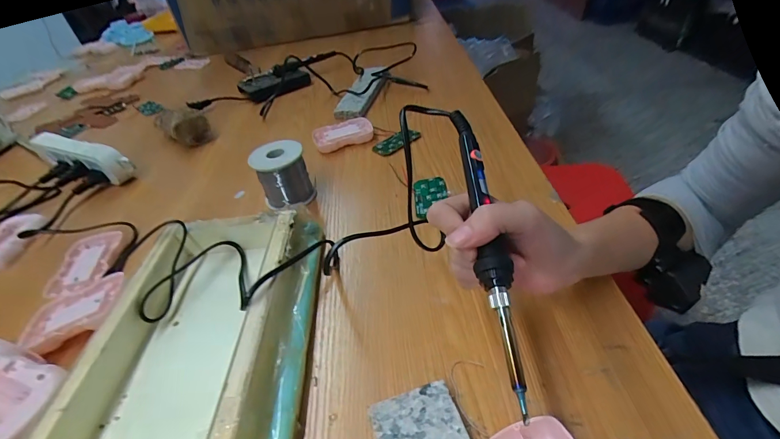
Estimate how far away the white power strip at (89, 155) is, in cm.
54.7
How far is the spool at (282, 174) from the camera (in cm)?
44.2
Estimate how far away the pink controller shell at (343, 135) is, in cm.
55.4
